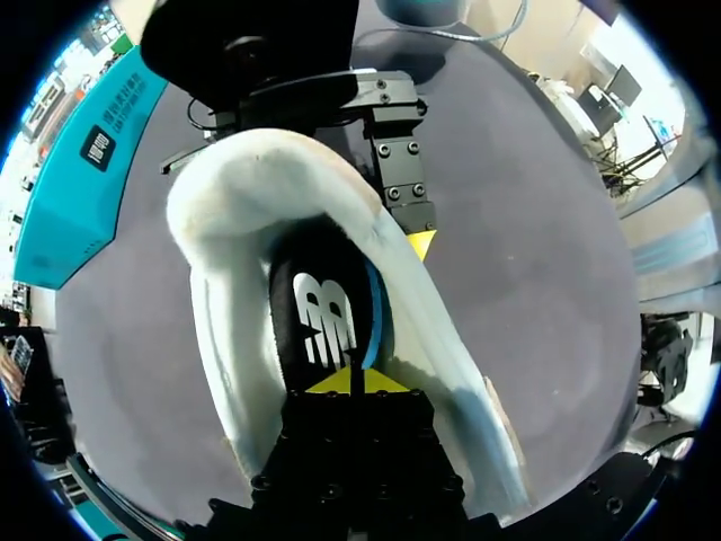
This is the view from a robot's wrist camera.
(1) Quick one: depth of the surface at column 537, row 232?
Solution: 163 mm
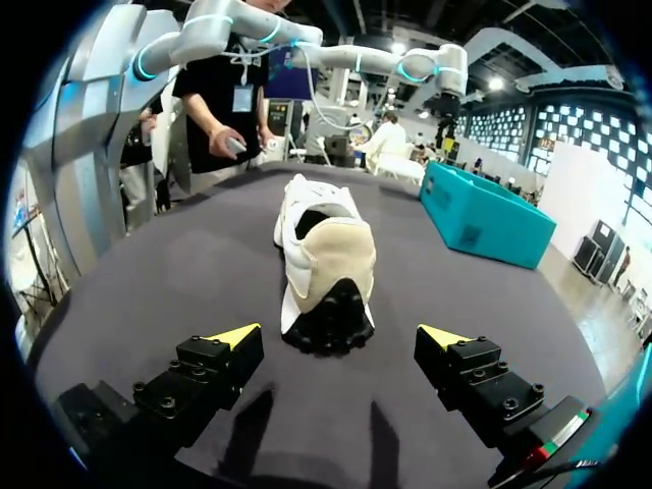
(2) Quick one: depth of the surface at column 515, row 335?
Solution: 214 mm
